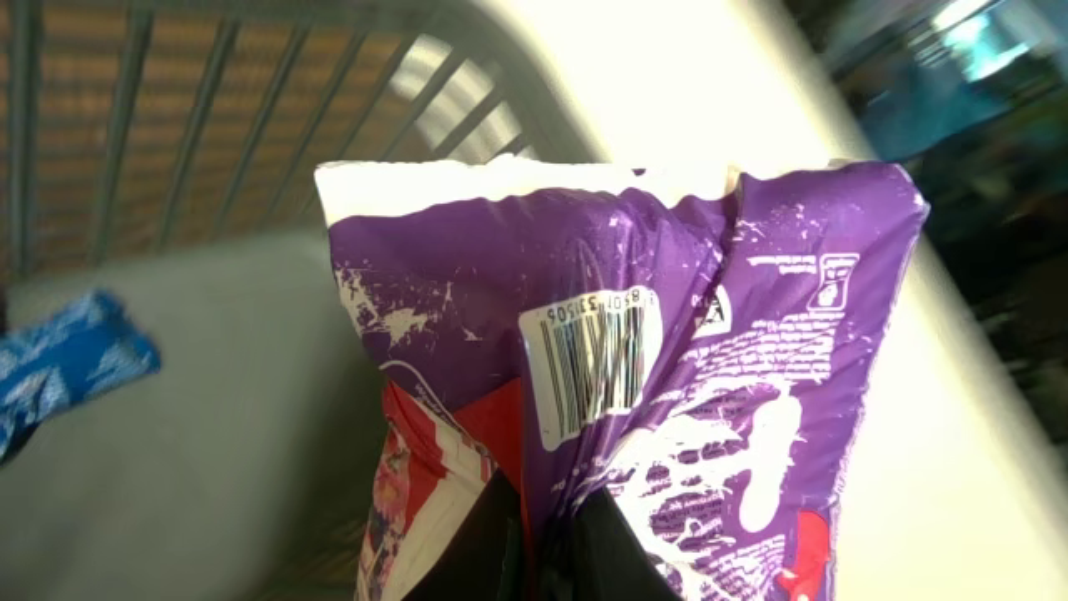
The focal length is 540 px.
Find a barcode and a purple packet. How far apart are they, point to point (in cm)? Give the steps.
Barcode: at (594, 334), depth ~ 9.1 cm
Purple packet: at (676, 306), depth ~ 10.2 cm
Offset across the image ~ 1.7 cm
Depth offset = 10.2 - 9.1 = 1.1 cm
Total distance = sqrt(offset across the image**2 + depth offset**2) = sqrt(1.7**2 + 1.1**2) = 2.0 cm
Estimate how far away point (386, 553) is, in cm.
10.5
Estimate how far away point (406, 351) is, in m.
0.10
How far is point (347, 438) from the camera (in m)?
0.42
